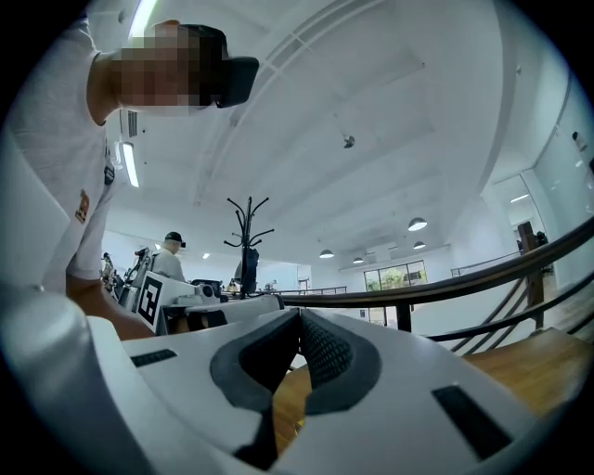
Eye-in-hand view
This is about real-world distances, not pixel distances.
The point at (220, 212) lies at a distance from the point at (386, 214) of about 3.92 metres.
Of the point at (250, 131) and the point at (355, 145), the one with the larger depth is the point at (355, 145).
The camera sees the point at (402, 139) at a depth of 1.48 metres.
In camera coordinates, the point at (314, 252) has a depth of 4.56 metres.
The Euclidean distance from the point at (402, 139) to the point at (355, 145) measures 0.71 metres.
